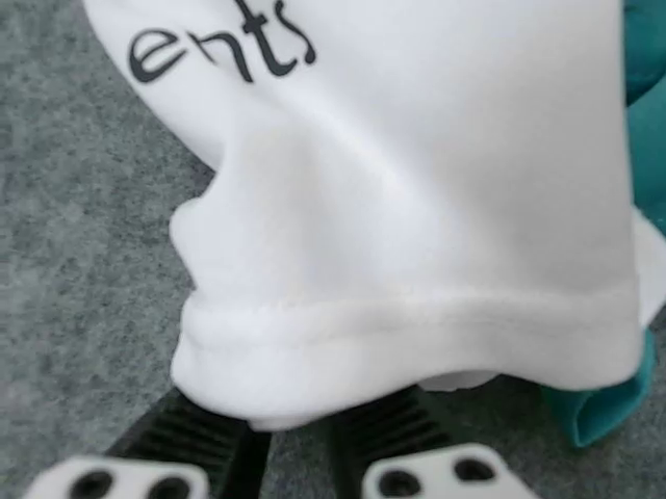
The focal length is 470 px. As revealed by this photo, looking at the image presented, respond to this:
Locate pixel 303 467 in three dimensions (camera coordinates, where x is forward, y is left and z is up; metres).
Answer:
(0.131, 0.005, -0.062)

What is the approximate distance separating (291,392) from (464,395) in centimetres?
5.8

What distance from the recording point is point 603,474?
0.138 metres

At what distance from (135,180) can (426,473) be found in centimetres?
10.6

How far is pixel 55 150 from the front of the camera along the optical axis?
13.5 cm

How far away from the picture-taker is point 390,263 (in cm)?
11.6

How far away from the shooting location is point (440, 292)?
116mm

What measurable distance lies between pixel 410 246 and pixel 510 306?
1.14 inches

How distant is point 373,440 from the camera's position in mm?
109

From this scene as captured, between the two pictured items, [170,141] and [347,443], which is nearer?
[347,443]

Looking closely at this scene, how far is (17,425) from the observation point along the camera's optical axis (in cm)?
12.7

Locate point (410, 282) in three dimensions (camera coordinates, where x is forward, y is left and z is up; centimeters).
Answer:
(11.6, -2.2, -0.9)

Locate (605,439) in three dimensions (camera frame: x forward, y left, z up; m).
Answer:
(0.139, -0.083, -0.057)

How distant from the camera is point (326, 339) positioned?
108 mm

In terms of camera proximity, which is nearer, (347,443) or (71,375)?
(347,443)

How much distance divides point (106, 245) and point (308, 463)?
0.083 meters

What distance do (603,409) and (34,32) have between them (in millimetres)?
192

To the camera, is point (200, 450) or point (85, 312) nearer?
point (200, 450)

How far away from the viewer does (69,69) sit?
138 millimetres

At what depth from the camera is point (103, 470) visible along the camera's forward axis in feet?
0.313

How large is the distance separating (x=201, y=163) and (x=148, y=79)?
2.6cm
